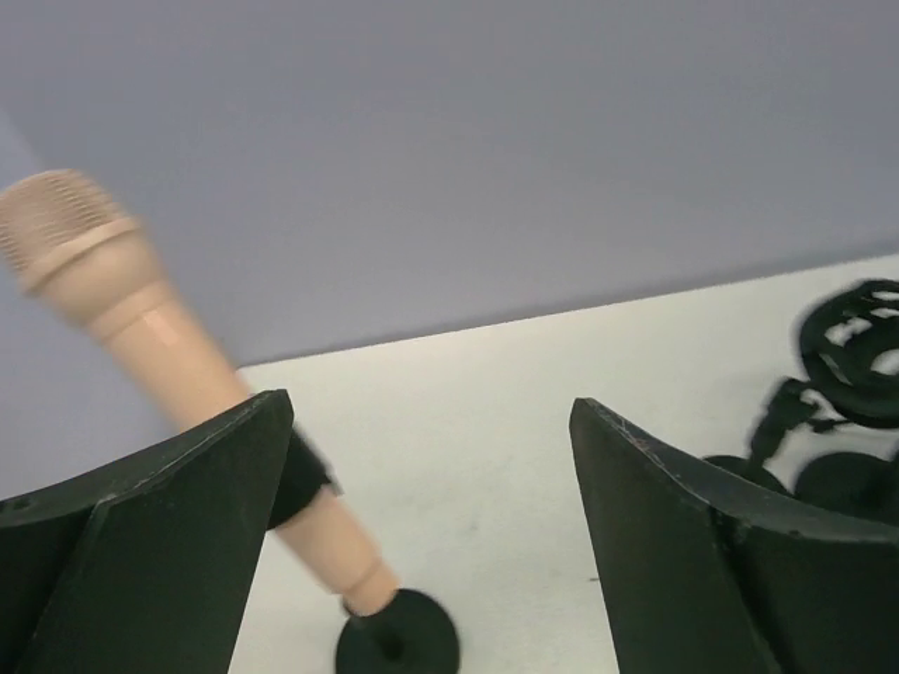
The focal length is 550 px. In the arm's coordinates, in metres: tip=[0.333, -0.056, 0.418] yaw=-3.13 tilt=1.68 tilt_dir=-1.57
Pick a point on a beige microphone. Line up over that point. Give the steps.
Beige microphone: at (79, 253)
Going straight down, the gripper lands: below the image
Error right in the image ≈ -0.126 m
Error up in the image ≈ 0.066 m
Image right, in the arm's axes = (cos(yaw), sin(yaw)) = (cos(-3.13), sin(-3.13)) = (-1.000, -0.012)
Image up, in the arm's axes = (-sin(yaw), cos(yaw)) = (0.012, -1.000)
Move = error right × image right + error up × image up = -0.126 × (-1.000, -0.012) + 0.066 × (0.012, -1.000) = (0.127, -0.064) m
Goal = tip + move = (0.333, -0.056) + (0.127, -0.064) = (0.460, -0.120) m
Length of the move = √(0.127² + (-0.064)²) = 0.142 m
Already lined up (within 0.02 m)? 0.142 ≥ 0.02, so no
